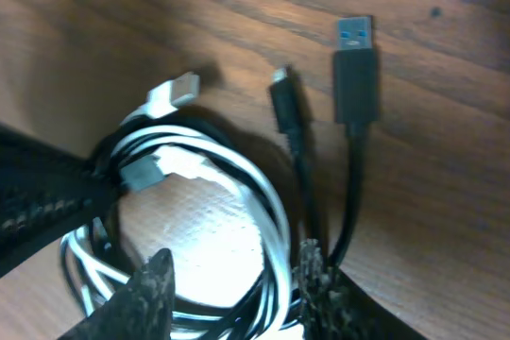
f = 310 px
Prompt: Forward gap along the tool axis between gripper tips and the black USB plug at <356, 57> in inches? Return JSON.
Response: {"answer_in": 2.1}

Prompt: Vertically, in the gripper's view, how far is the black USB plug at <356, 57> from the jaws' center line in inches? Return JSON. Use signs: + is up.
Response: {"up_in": 2.4}

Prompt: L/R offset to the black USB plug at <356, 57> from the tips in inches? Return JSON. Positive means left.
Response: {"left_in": -1.9}

